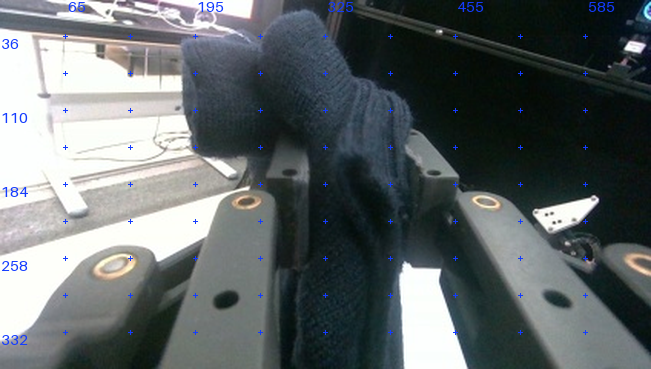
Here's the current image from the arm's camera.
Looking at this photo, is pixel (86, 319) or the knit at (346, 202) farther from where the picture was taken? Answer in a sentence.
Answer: When pixel (86, 319) and the knit at (346, 202) are compared by camera distance, the farther is the knit at (346, 202).
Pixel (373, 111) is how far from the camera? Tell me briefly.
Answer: The distance between the lens and pixel (373, 111) is 103 millimetres.
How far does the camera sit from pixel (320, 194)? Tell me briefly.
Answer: In camera coordinates, pixel (320, 194) has a depth of 93 millimetres.
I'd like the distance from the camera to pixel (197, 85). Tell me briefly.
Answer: Pixel (197, 85) lies at roughly 102 millimetres from the camera.
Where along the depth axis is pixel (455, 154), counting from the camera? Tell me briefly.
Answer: Pixel (455, 154) is at a depth of 1420 millimetres.
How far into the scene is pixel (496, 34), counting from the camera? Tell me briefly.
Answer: The camera sees pixel (496, 34) at a depth of 1223 millimetres.
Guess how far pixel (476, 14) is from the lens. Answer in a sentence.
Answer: Relative to the camera, pixel (476, 14) sits at a depth of 1251 millimetres.
